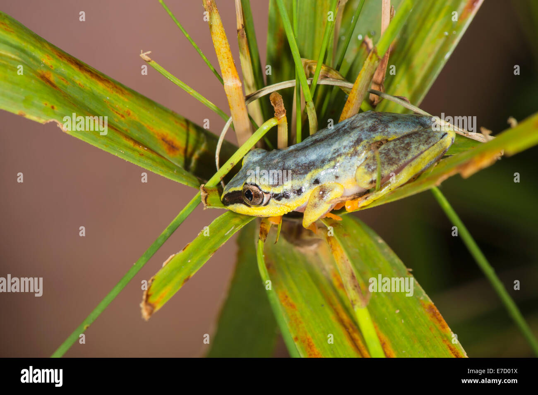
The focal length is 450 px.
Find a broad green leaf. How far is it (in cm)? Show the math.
Position in the image: (392, 308)
Endpoints: (333, 220), (437, 356)
Size in the image = √((437 − 333)² + (356 − 220)²) = 171 px
True size ≈ 2.3 cm
Distance = focal length × true size / size in the image = 450 × 2.3 / 171 = 6.1 cm
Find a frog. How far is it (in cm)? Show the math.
Position in the image: (337, 167)
Endpoints: (222, 201), (453, 131)
Size in the image = √((453 − 222)² + (201 − 131)²) = 241 px
True size ≈ 3.2 cm
Distance = focal length × true size / size in the image = 450 × 3.2 / 241 = 6.0 cm
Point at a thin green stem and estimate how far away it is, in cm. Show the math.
Position in the image: (162, 238)
Endpoints: (54, 356), (274, 118)
Size in the image = √((274 − 54)² + (356 − 118)²) = 324 px
True size ≈ 3.7 cm
Distance = focal length × true size / size in the image = 450 × 3.7 / 324 = 5.1 cm
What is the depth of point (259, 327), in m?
0.088
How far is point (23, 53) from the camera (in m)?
0.055
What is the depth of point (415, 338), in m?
0.058
